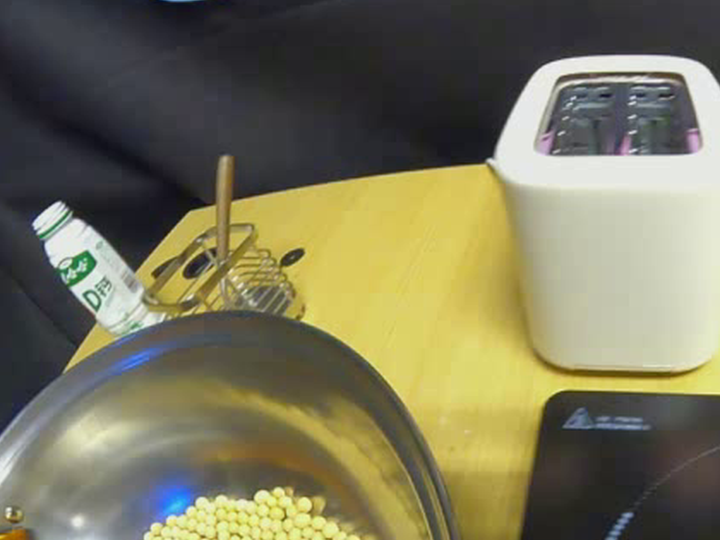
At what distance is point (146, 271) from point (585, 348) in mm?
655

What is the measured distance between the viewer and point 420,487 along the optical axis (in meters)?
0.126

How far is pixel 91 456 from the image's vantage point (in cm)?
24.2

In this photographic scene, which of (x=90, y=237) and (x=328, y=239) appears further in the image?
(x=328, y=239)

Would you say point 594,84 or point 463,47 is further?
point 463,47

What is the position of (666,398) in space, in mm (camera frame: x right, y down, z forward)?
(155, 71, 245)

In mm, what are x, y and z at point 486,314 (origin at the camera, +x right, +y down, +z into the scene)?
(98, 39, 424)

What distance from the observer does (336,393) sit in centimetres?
18.3

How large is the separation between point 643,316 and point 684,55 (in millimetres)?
470

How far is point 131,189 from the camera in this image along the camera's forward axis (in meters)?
0.846

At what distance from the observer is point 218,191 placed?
1.590 ft

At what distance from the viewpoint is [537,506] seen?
229 mm

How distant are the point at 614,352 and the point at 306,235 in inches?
16.64

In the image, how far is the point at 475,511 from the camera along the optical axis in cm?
28.9

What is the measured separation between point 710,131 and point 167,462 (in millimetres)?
334

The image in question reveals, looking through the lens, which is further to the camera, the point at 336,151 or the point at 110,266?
the point at 336,151

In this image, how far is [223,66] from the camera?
730 mm

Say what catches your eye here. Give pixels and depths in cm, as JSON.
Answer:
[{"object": "pot", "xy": [191, 441], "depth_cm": 24.0}, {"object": "white toaster", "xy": [619, 218], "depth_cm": 24.5}]
